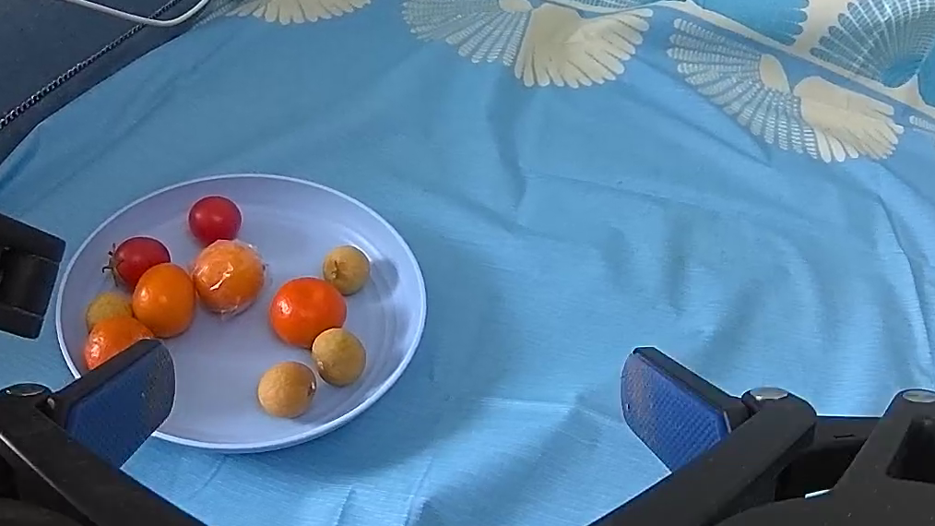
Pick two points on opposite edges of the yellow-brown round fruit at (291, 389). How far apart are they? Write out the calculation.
Actual span ≈ 2.7 cm
Edges: (257, 389), (314, 389)
Apparent span = 314 − 257 = 57 px
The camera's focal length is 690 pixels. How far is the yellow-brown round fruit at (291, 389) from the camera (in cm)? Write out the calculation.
Distance from the camera = focal length × actual span ÷ apparent span = 690 × 2.7 ÷ 57 = 32.7 cm
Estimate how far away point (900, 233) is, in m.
0.454
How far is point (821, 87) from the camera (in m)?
0.604
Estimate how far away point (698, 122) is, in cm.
55.6
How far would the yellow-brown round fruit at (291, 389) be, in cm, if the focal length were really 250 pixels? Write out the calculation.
Distance from the camera = focal length × actual span ÷ apparent span = 250 × 2.7 ÷ 57 = 11.8 cm
